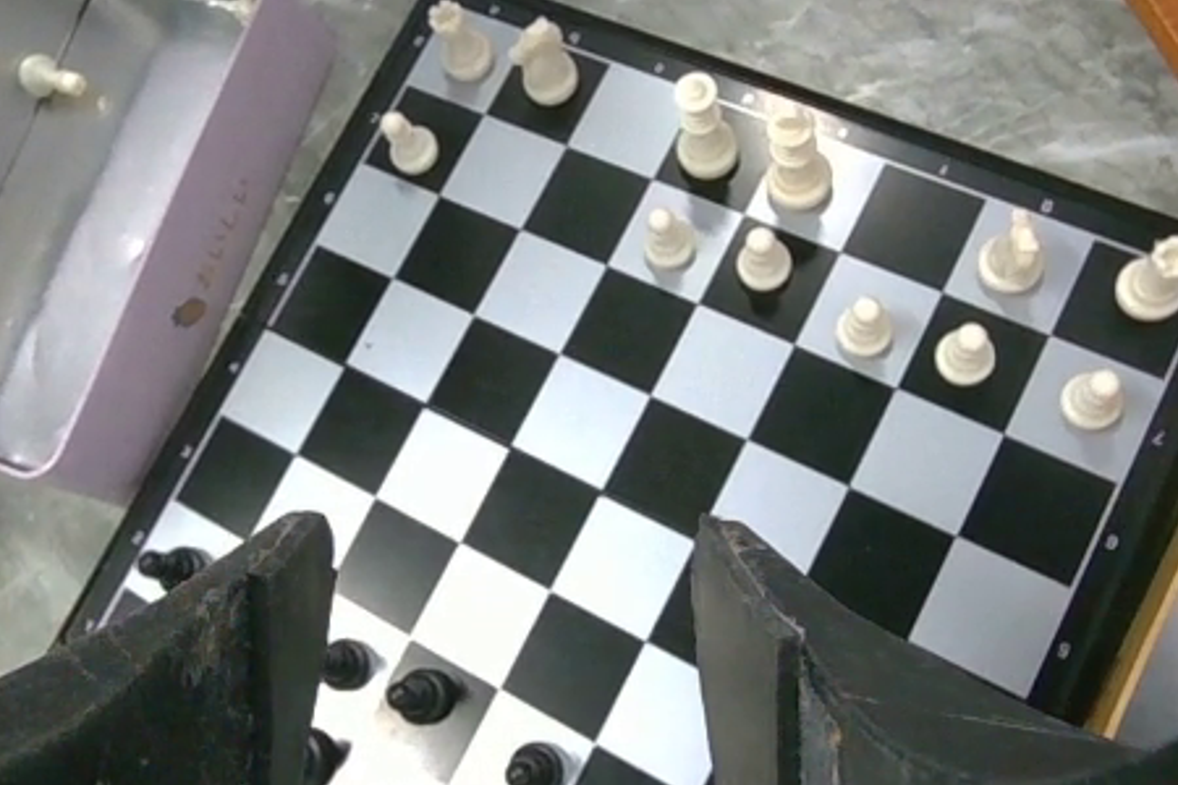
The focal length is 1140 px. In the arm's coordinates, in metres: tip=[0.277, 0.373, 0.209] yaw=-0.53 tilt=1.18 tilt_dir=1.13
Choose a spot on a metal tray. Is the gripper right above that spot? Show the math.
Metal tray: at (51, 244)
Going straight down, the gripper lands at: (686, 657)
Error right in the image ≈ -0.231 m
Error up in the image ≈ 0.155 m
Image right, in the arm's axes = (cos(yaw), sin(yaw)) = (cos(-0.53), sin(-0.53)) = (0.863, -0.506)
Image up, in the arm's axes = (-sin(yaw), cos(yaw)) = (0.506, 0.863)
Move = error right × image right + error up × image up = -0.231 × (0.863, -0.506) + 0.155 × (0.506, 0.863) = (-0.121, 0.251) m
Goal = tip + move = (0.277, 0.373) + (-0.121, 0.251) = (0.156, 0.624) m
Distance to move = √((-0.121)² + 0.251²) = 0.279 m
Lined up (within 0.02 m)? 0.279 ≥ 0.02, so no
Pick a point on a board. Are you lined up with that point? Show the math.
Board: at (490, 393)
Going straight down, the gripper lands at: (686, 657)
Error right in the image ≈ -0.055 m
Error up in the image ≈ 0.080 m
Image right, in the arm's axes = (cos(yaw), sin(yaw)) = (cos(-0.53), sin(-0.53)) = (0.863, -0.506)
Image up, in the arm's axes = (-sin(yaw), cos(yaw)) = (0.506, 0.863)
Move = error right × image right + error up × image up = -0.055 × (0.863, -0.506) + 0.080 × (0.506, 0.863) = (-0.007, 0.097) m
Goal = tip + move = (0.277, 0.373) + (-0.007, 0.097) = (0.270, 0.470) m
Distance to move = √((-0.007)² + 0.097²) = 0.097 m
Lined up (within 0.02 m)? 0.097 ≥ 0.02, so no
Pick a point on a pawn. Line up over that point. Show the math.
Pawn: at (962, 354)
Going straight down, the gripper lands at: (686, 657)
Error right in the image ≈ 0.082 m
Error up in the image ≈ 0.077 m
Image right, in the arm's axes = (cos(yaw), sin(yaw)) = (cos(-0.53), sin(-0.53)) = (0.863, -0.506)
Image up, in the arm's axes = (-sin(yaw), cos(yaw)) = (0.506, 0.863)
Move = error right × image right + error up × image up = 0.082 × (0.863, -0.506) + 0.077 × (0.506, 0.863) = (0.110, 0.025) m
Goal = tip + move = (0.277, 0.373) + (0.110, 0.025) = (0.387, 0.398) m
Distance to move = √(0.110² + 0.025²) = 0.113 m
Lined up to begin with (within 0.02 m)? 0.113 ≥ 0.02, so no
